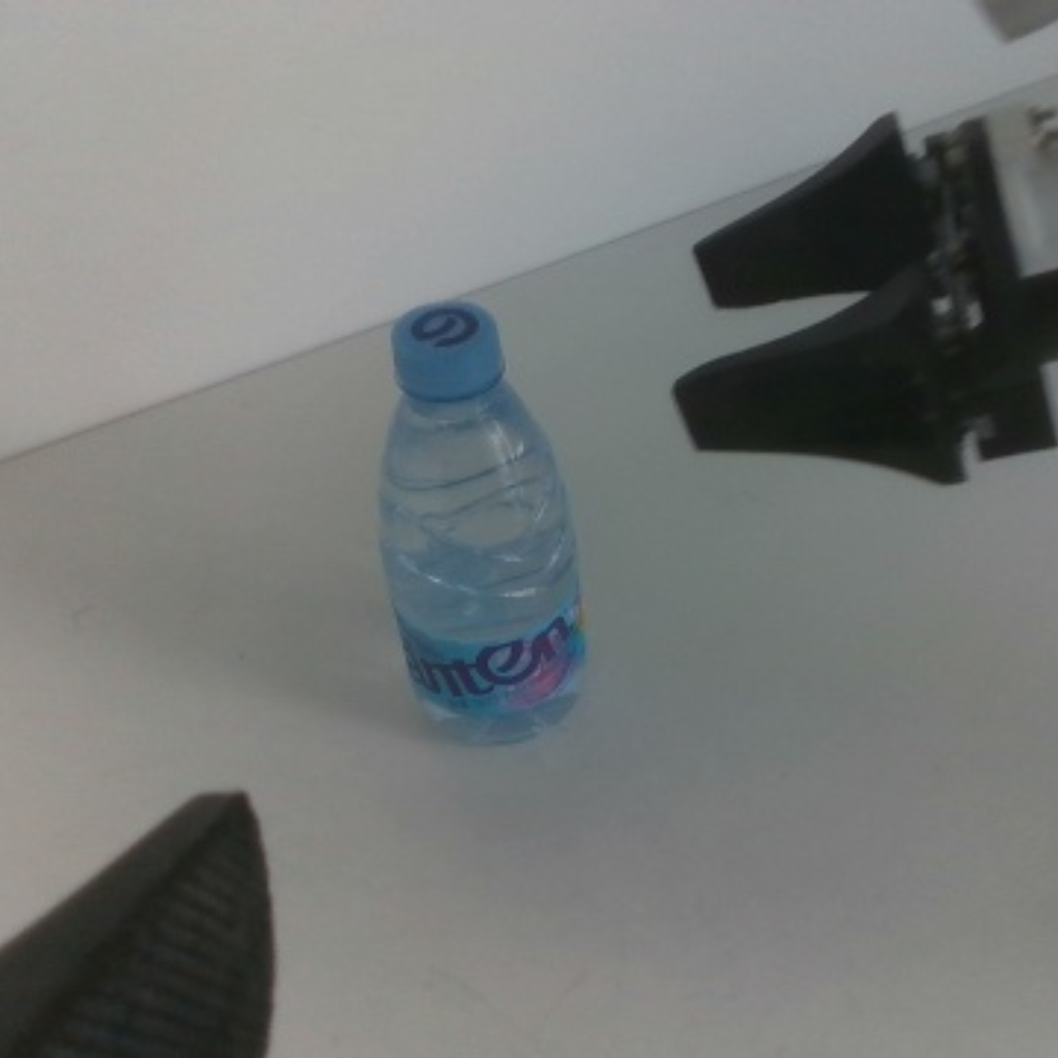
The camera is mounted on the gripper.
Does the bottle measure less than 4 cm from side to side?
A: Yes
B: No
B
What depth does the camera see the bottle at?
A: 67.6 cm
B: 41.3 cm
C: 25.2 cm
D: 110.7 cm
B
